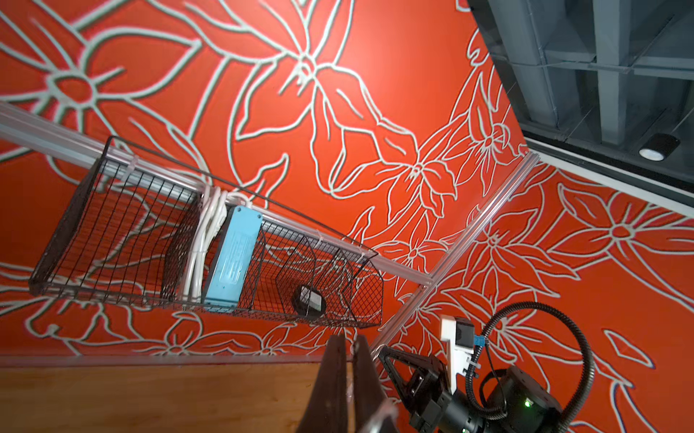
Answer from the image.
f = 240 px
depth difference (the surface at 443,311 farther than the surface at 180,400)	372 mm
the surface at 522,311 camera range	717 mm
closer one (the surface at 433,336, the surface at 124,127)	The surface at 124,127
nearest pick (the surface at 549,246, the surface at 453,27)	The surface at 453,27
